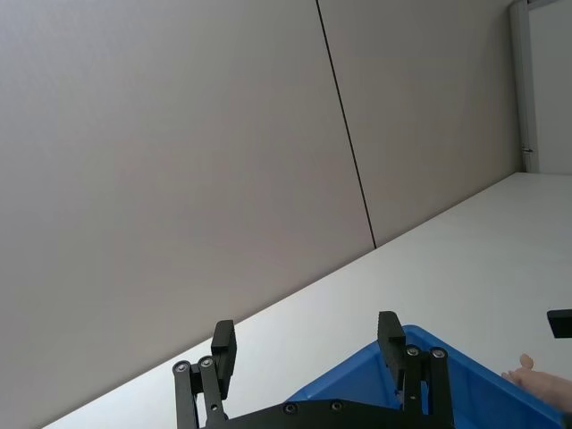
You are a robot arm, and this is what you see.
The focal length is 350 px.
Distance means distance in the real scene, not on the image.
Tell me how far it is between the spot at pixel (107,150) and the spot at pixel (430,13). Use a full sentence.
The spot at pixel (107,150) and the spot at pixel (430,13) sit about 59.7 cm from each other.
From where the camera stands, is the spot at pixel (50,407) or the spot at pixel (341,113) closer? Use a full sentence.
Looking at the spot at pixel (50,407) and the spot at pixel (341,113), what sits nearer the lens is the spot at pixel (50,407).
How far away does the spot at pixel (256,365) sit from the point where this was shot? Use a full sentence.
Seen from the camera, the spot at pixel (256,365) lies at a depth of 43.9 cm.
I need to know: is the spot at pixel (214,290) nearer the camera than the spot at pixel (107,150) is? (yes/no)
No
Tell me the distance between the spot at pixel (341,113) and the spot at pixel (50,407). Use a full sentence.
The spot at pixel (341,113) and the spot at pixel (50,407) sit about 58.5 cm from each other.
